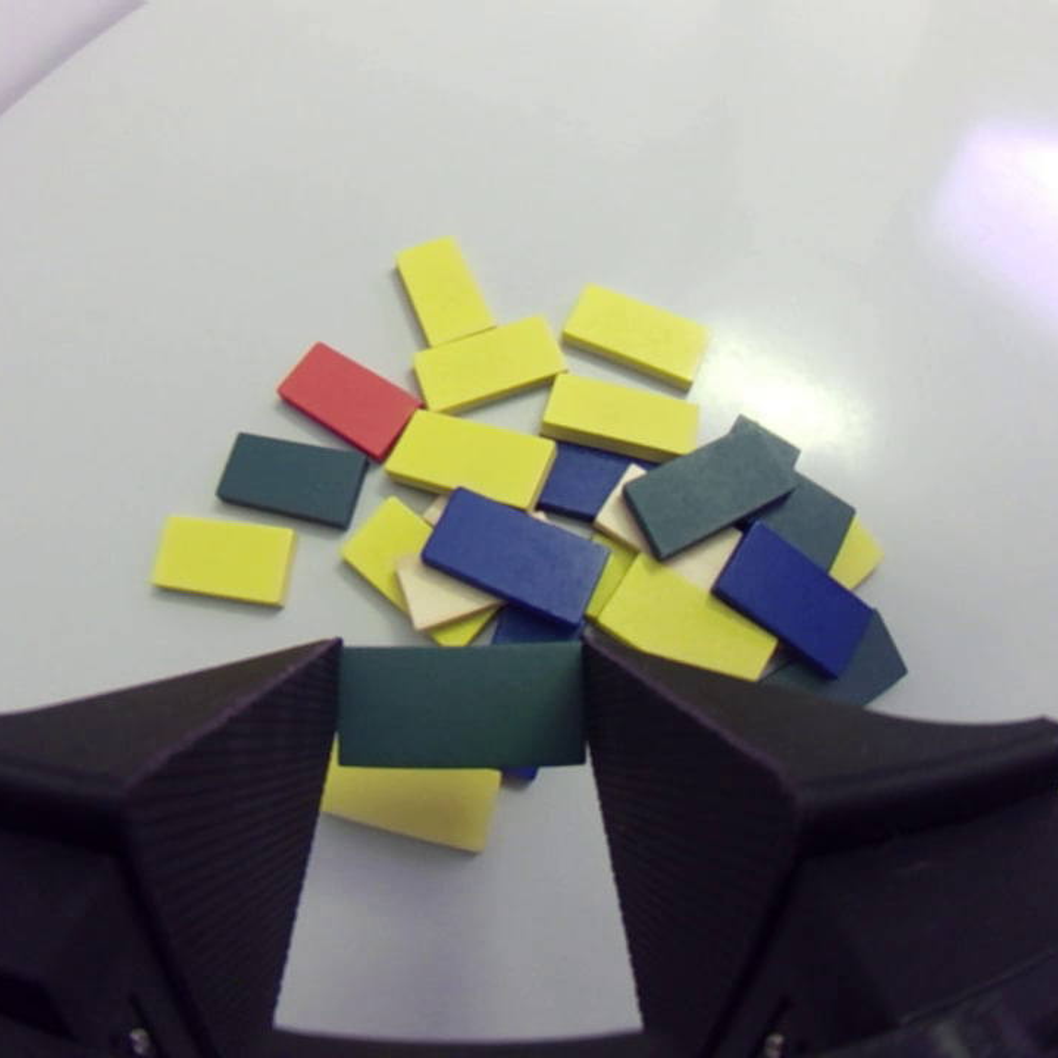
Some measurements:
Grasp planning: width of the yellow brick @ (221, 560)? Reply in plain English. Answer: Edge to edge, the yellow brick @ (221, 560) spans 2.1 cm.
For this image, determine the depth of the dark green domino brick @ (475, 707). Reply in plain English. Answer: In camera coordinates, the dark green domino brick @ (475, 707) has a depth of 13.0 cm.
